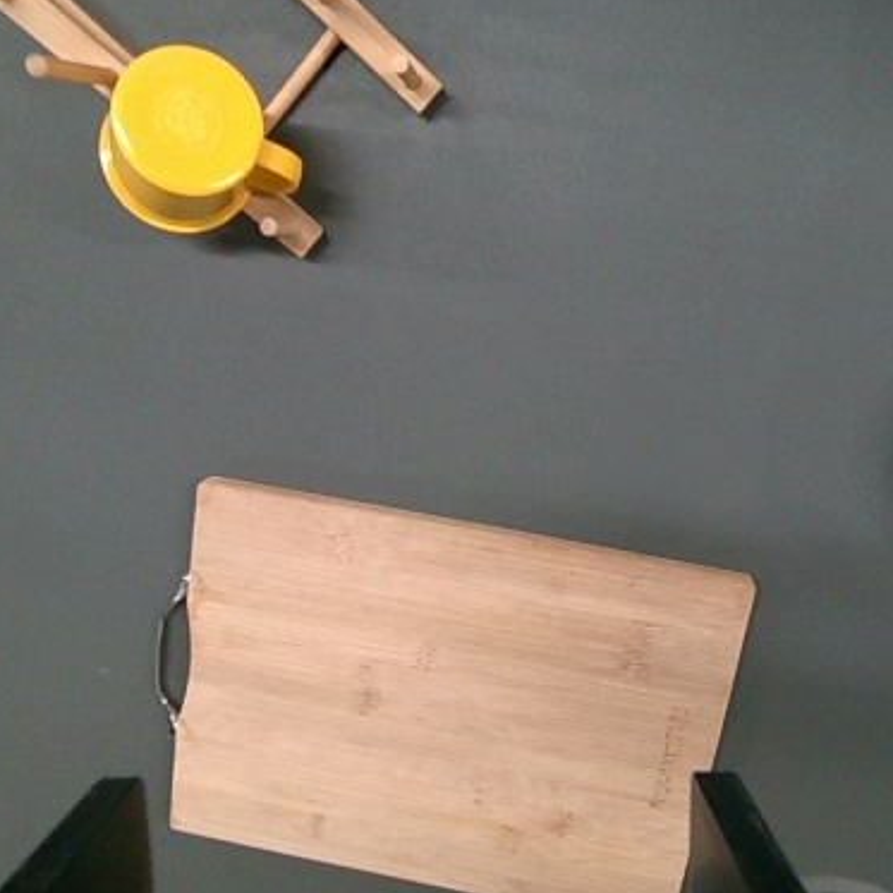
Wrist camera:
**Seen from the wrist camera, is moving the yellow cup toward the wooden cutting board at pixel (x=444, y=702) a move to the right or to the left?**
right

**Is the gripper opening of 60 centimeters wide enough to fit around the wooden cutting board at pixel (x=444, y=702)?**
yes

**The wooden cutting board at pixel (x=444, y=702) remains still. In the picture, must the yellow cup travel down or up to get to it?**
down

